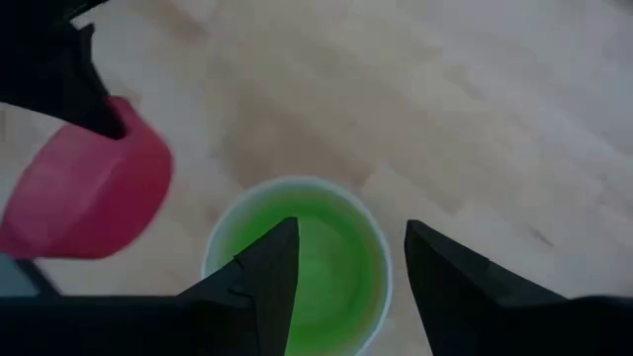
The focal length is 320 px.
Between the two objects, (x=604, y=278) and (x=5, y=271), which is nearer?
(x=604, y=278)

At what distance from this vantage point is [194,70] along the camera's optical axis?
440mm

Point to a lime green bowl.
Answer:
(301,259)

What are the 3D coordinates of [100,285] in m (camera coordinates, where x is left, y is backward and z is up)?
(0.274, -0.398, -0.134)

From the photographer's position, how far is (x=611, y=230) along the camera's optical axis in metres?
0.339

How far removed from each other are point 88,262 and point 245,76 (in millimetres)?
315

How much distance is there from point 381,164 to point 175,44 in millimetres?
335

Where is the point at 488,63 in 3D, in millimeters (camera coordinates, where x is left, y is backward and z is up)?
(-208, -390, 141)

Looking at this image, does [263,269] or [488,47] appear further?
[488,47]

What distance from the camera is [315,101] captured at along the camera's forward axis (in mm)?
408

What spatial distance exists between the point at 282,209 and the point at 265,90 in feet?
0.647

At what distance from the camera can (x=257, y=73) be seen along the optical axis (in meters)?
0.426

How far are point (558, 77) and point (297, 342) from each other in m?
0.413

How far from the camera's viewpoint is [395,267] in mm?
360

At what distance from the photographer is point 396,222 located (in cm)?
36.8

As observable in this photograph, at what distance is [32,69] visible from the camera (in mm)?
194

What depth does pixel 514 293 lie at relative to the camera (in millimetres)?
59

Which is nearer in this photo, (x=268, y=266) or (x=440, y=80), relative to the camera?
(x=268, y=266)
